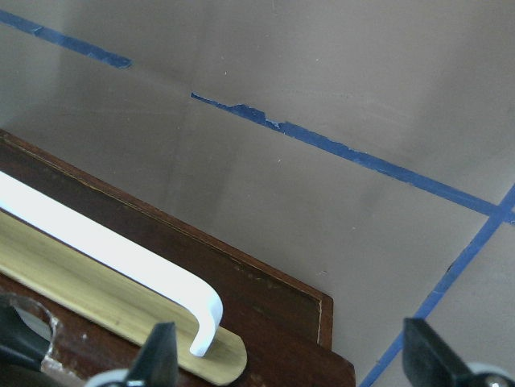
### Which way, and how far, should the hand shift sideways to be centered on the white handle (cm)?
7.9 cm to the left

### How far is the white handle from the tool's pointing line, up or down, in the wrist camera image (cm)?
3.4 cm up

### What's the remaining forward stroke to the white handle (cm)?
around 0.8 cm

